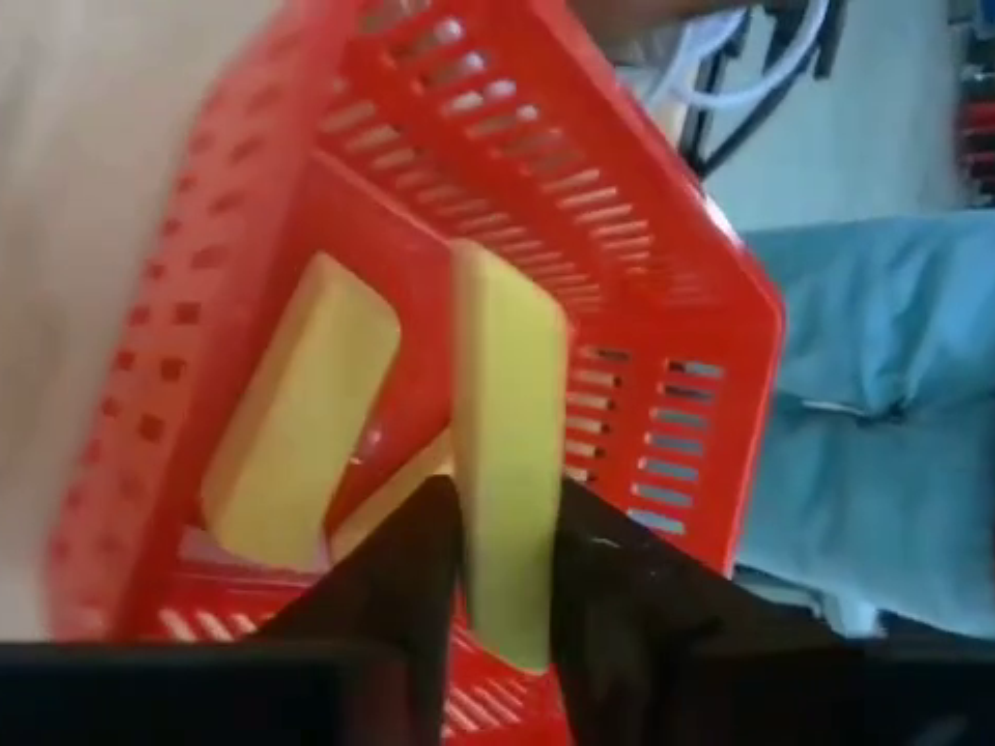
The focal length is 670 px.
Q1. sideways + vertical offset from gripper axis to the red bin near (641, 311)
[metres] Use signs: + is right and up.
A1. (+0.048, +0.008)

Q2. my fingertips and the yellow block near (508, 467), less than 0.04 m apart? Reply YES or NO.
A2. YES

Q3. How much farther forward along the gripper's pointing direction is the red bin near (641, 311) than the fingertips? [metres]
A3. 0.092

